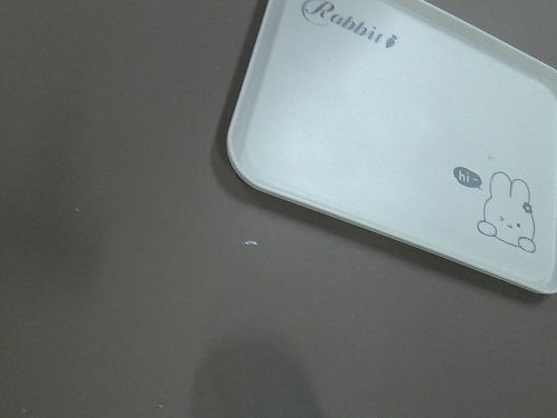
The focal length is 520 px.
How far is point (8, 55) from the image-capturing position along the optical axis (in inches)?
12.55

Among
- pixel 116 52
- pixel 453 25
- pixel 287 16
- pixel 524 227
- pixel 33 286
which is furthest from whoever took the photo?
pixel 453 25

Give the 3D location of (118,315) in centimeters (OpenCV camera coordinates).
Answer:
(-9.4, 6.2, 29.7)

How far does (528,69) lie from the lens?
19.50 inches

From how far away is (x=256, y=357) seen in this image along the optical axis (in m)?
0.32

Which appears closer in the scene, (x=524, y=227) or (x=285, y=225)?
(x=285, y=225)

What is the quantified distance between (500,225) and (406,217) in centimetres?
9.0

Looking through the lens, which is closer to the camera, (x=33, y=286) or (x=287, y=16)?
(x=33, y=286)

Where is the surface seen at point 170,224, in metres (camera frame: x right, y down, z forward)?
(-0.069, 0.010, 0.325)

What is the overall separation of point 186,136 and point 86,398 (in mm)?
175

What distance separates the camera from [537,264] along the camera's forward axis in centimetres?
43.0

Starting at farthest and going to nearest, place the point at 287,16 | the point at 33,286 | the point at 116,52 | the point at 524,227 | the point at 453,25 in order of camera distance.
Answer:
the point at 453,25 → the point at 524,227 → the point at 287,16 → the point at 116,52 → the point at 33,286

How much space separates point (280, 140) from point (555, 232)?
254 mm

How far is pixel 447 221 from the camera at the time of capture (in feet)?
1.34

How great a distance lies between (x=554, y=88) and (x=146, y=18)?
0.38 meters

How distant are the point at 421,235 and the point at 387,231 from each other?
34 mm

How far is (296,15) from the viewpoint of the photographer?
1.355 feet

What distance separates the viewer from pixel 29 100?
0.32 metres

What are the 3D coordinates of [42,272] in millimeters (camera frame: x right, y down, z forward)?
(-135, 37, 288)

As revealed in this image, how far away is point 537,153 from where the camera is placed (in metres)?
0.47

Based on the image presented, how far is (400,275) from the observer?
37.9 centimetres

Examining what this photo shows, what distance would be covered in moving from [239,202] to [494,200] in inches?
8.64

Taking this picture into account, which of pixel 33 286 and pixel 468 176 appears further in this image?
pixel 468 176
